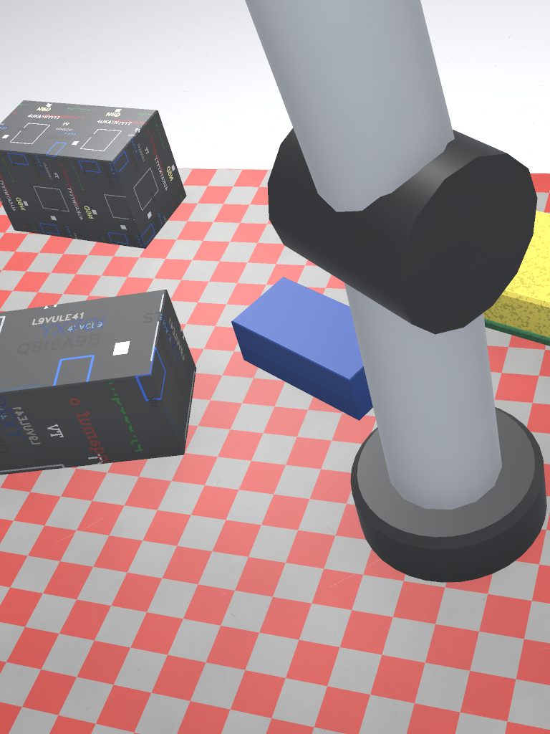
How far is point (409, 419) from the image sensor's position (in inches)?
19.28

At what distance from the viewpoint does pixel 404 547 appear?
52.8 centimetres

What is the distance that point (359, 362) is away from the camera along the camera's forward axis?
61.6 cm

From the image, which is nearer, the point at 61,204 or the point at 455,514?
the point at 455,514

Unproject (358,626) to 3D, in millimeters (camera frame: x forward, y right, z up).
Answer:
(537, 40, -124)

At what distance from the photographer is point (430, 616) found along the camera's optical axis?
0.53 metres

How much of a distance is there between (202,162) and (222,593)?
61.37 inches

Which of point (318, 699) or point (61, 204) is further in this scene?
point (61, 204)

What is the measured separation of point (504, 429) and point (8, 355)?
0.910 feet

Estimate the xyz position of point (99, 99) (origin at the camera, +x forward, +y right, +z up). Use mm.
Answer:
(2294, -358, 545)

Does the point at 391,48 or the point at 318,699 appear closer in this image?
the point at 391,48

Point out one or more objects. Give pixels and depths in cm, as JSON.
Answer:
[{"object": "box", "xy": [88, 172], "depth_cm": 75.8}]

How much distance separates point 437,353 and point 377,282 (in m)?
0.06

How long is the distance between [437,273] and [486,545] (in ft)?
0.54

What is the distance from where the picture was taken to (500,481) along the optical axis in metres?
0.54

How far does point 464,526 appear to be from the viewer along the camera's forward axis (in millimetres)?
521

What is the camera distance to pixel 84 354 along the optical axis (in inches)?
24.39

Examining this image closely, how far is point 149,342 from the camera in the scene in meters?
0.61
